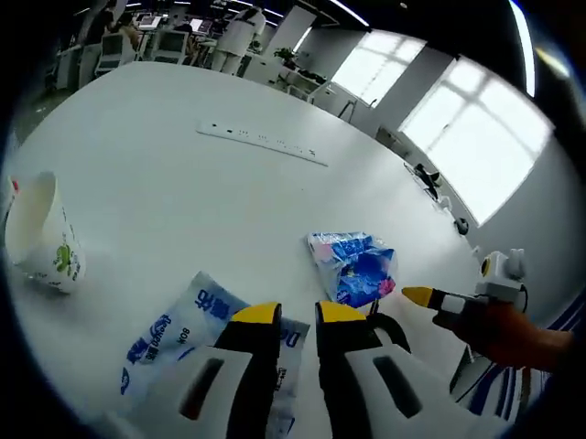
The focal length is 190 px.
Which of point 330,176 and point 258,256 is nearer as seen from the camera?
point 258,256

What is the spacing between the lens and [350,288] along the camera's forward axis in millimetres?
219

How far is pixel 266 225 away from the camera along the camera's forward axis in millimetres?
230

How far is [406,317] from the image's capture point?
0.807 ft

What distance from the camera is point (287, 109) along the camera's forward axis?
59.3cm

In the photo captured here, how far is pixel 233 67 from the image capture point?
1914mm

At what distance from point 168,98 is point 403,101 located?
10.067 ft

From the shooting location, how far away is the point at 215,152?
0.266m

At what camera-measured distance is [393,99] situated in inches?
93.05

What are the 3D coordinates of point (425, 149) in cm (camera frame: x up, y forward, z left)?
(91.8, 206.8, -168.1)

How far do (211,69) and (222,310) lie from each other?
2.874 m

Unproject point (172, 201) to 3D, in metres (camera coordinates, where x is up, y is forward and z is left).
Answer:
(0.018, 0.179, 0.139)

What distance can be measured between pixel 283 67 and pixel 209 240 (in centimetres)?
339.0

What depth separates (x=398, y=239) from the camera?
1.290 ft

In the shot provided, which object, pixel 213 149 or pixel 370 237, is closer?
pixel 213 149

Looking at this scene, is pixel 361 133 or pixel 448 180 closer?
pixel 361 133

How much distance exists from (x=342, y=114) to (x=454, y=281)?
3151 millimetres
